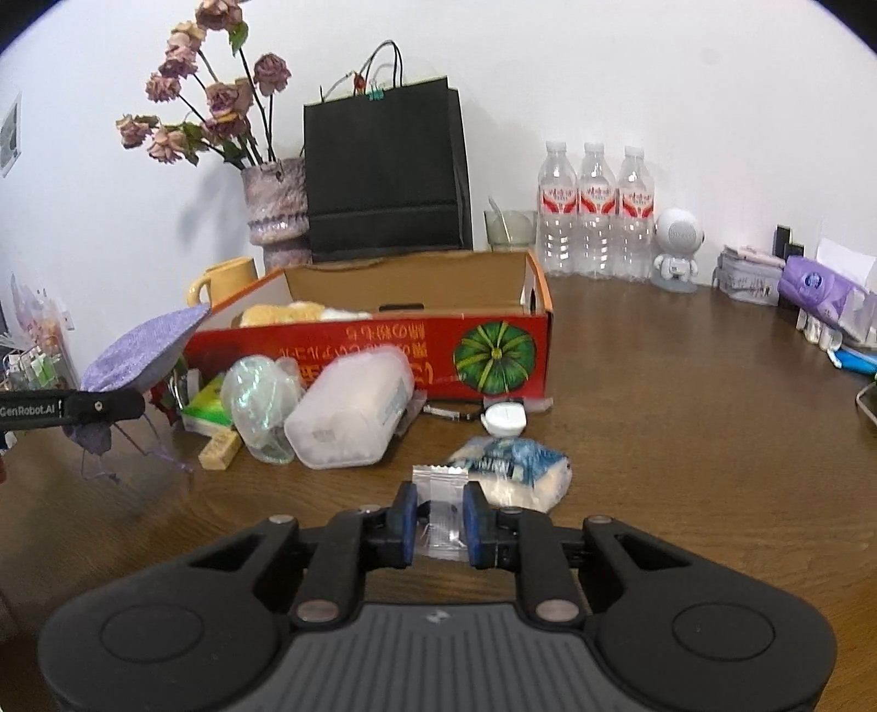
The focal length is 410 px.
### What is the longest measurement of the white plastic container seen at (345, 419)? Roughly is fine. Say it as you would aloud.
ten centimetres

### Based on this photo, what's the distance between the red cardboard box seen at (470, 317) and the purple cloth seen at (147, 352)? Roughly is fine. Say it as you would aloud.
twenty-three centimetres

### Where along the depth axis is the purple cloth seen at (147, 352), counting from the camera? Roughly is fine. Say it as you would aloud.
twenty-two centimetres

